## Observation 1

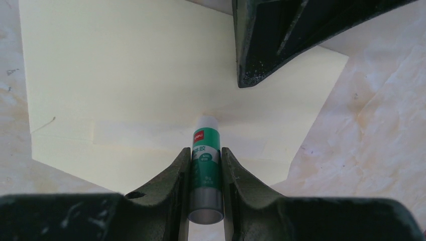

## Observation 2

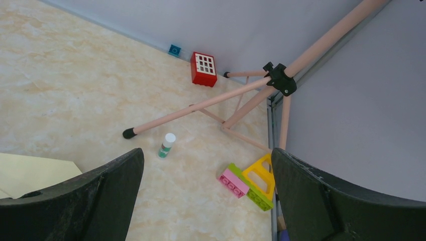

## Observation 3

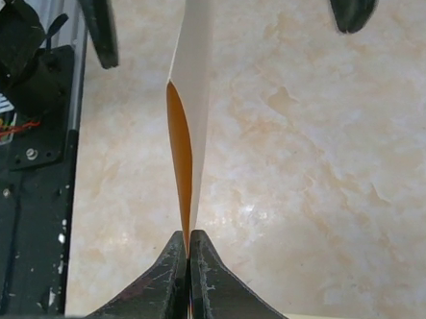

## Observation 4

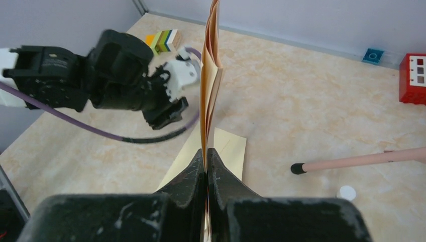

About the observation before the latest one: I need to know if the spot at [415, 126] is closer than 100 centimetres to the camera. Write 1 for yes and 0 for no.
1
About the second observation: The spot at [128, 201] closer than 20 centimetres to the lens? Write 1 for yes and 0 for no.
1
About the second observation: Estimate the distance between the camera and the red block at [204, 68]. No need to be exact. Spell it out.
Sixty-one centimetres.
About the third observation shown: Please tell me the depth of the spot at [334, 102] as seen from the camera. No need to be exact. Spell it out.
Forty-five centimetres.
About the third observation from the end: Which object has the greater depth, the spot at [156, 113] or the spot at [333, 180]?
The spot at [156, 113].
